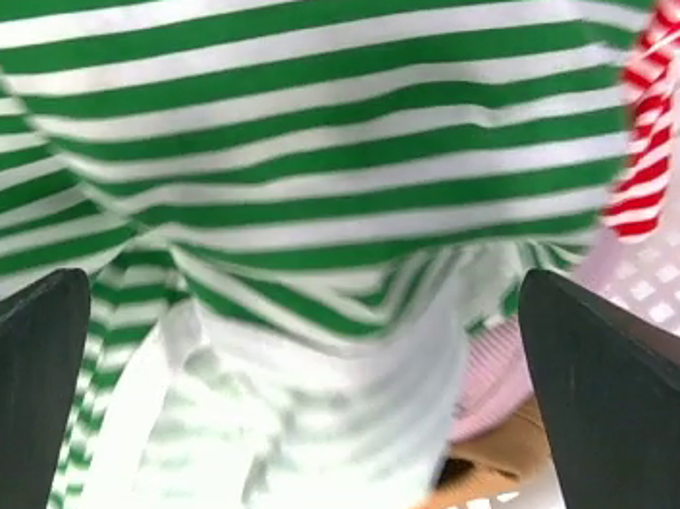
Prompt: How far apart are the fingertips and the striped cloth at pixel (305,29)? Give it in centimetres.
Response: The Euclidean distance from the gripper fingertips to the striped cloth at pixel (305,29) is 5.0 centimetres.

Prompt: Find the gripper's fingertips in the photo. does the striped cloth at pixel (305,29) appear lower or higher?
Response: In the photo, the striped cloth at pixel (305,29) appears higher than the gripper's fingertips.

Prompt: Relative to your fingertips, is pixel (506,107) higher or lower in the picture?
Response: Pixel (506,107) is higher in the picture.

